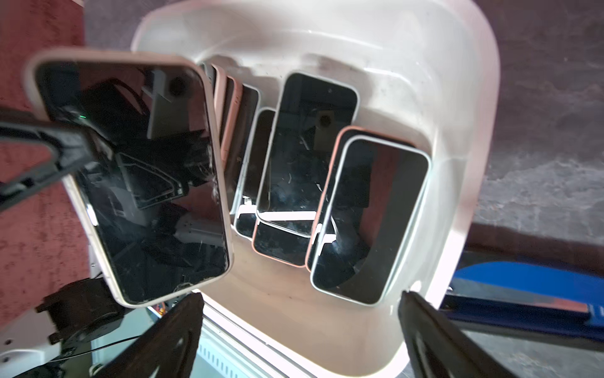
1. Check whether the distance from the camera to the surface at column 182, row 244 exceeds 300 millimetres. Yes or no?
No
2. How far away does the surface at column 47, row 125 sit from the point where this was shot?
107 millimetres
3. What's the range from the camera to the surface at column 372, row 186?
192 millimetres
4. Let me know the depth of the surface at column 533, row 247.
169 millimetres
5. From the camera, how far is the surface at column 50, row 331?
297 millimetres
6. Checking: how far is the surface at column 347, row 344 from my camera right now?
197 millimetres
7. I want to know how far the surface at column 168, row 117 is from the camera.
142 millimetres
